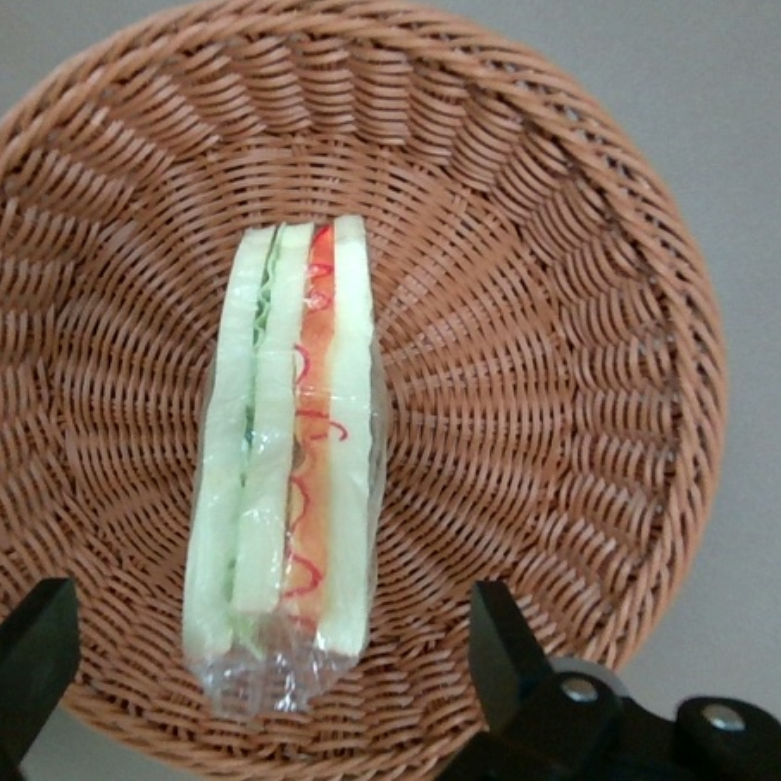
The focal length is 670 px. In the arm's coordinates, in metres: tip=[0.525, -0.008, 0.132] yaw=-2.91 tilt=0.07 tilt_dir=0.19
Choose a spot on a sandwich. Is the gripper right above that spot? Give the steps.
Sandwich: at (287, 471)
Where the gripper would land: (284, 573)
Offset right in the image ≈ -0.001 m
Offset up in the image ≈ 0.022 m
Image right, in the arm's axes = (cos(yaw), sin(yaw)) = (cos(-2.91), sin(-2.91)) = (-0.973, -0.230)
Image up, in the arm's axes = (-sin(yaw), cos(yaw)) = (0.230, -0.973)
Move = offset right · image right + offset up · image up = -0.001 · (-0.973, -0.230) + 0.022 · (0.230, -0.973) = (0.006, -0.021) m
New position = tip + move = (0.525, -0.008) + (0.006, -0.021) = (0.531, -0.029) m
Length of the move = √(0.006² + (-0.021)²) = 0.022 m
Lined up (within 0.02 m)? 0.022 ≥ 0.02, so no
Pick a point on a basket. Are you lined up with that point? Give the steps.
Basket: at (547, 299)
Where the gripper would land: (284, 573)
Offset right in the image ≈ 0.091 m
Offset up in the image ≈ 0.065 m
Image right, in the arm's axes = (cos(yaw), sin(yaw)) = (cos(-2.91), sin(-2.91)) = (-0.973, -0.230)
Image up, in the arm's axes = (-sin(yaw), cos(yaw)) = (0.230, -0.973)
Move = offset right · image right + offset up · image up = 0.091 · (-0.973, -0.230) + 0.065 · (0.230, -0.973) = (-0.074, -0.084) m
New position = tip + move = (0.525, -0.008) + (-0.074, -0.084) = (0.451, -0.092) m
Length of the move = √((-0.074)² + (-0.084)²) = 0.112 m
Lined up (within 0.02 m)? 0.112 ≥ 0.02, so no
